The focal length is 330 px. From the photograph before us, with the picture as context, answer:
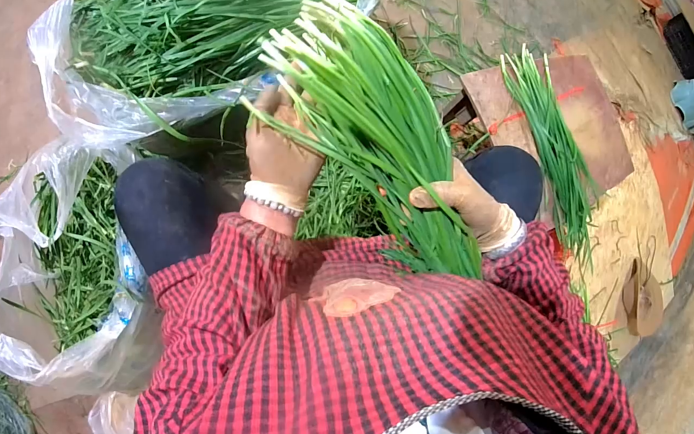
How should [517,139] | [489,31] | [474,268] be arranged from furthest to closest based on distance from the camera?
[489,31] → [517,139] → [474,268]

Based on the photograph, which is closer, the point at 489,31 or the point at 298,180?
the point at 298,180

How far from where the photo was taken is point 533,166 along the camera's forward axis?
1.399ft

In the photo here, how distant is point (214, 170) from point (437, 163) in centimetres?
60.7

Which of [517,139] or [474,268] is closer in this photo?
[474,268]

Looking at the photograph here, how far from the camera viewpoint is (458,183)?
0.311m

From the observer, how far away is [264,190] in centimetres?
33.7

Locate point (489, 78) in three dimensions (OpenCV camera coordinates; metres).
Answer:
(0.285, -0.264, 0.563)

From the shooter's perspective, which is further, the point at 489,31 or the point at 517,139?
the point at 489,31

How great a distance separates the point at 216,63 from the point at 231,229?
275 millimetres

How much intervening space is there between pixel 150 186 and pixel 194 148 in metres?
0.412

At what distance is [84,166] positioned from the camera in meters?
0.466

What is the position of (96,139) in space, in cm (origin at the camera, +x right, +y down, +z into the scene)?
(-36.9, -12.1, 38.3)

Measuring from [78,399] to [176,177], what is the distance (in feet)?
3.255

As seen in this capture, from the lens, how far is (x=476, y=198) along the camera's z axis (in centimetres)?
31.0

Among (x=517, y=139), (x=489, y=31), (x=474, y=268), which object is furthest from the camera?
(x=489, y=31)

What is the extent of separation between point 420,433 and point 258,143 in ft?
0.978

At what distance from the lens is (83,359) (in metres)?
0.396

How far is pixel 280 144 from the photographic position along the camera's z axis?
340 millimetres

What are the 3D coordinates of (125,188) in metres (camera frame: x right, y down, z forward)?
(-0.282, -0.039, 0.357)

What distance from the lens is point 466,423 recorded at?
17.9 cm

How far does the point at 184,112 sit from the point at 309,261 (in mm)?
280

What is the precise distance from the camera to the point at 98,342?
44.0 centimetres
